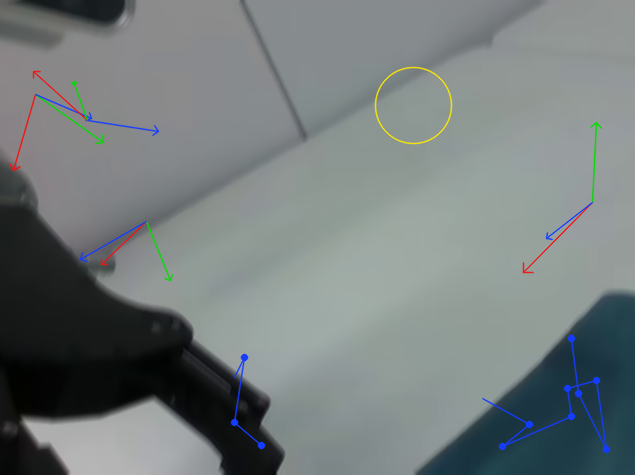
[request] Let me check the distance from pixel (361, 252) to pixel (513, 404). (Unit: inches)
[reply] 9
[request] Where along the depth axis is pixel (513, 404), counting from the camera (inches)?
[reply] 16
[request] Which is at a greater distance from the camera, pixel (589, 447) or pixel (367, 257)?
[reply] pixel (367, 257)
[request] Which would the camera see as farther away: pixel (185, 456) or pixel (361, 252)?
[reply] pixel (361, 252)
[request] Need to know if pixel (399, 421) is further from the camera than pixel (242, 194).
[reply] no
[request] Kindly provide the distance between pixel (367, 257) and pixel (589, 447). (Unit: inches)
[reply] 10
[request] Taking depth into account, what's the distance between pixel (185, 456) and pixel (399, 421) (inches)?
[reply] 5
